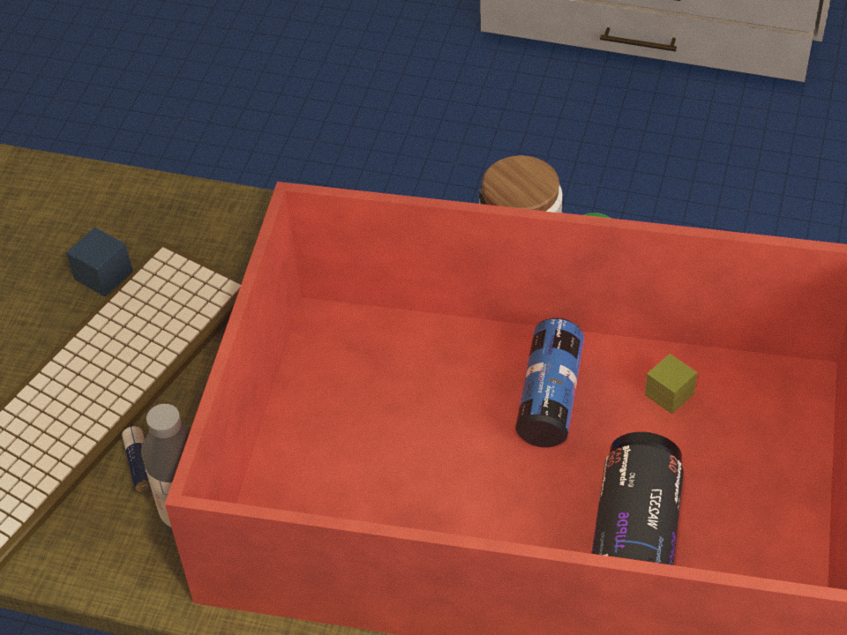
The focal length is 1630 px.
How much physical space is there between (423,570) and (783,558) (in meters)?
0.37

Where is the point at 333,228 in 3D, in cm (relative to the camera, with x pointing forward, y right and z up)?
(169.7, -9.3, 9.2)

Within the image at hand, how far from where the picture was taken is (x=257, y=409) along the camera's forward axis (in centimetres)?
166.1

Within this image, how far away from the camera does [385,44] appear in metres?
3.51

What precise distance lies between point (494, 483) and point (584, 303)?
8.76 inches

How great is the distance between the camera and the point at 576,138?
10.818 ft

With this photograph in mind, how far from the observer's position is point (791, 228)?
10.220 ft

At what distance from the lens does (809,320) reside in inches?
65.55

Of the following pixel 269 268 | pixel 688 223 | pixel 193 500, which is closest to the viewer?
pixel 193 500

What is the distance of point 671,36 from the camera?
3366 millimetres

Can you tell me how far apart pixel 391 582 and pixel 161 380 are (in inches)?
15.59

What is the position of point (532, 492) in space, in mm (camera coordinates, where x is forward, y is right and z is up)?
(1617, 108, -174)

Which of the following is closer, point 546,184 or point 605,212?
point 546,184

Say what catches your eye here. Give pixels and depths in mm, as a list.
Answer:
- keyboard [103, 383]: 1711 mm
- block [670, 384]: 1651 mm

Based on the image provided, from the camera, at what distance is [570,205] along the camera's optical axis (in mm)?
3179

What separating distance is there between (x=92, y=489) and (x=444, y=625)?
1.309 feet

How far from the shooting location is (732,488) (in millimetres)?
1611

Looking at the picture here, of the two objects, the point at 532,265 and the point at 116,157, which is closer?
the point at 532,265
